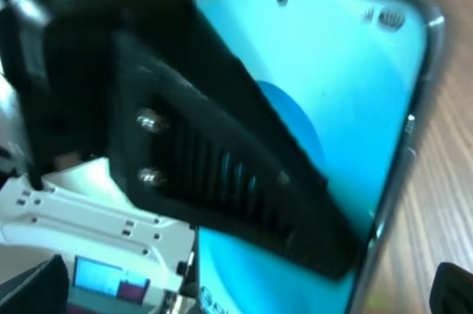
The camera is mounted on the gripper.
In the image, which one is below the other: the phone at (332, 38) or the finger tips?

the finger tips

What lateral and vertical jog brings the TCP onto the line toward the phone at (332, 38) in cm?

2 to the right, 6 up

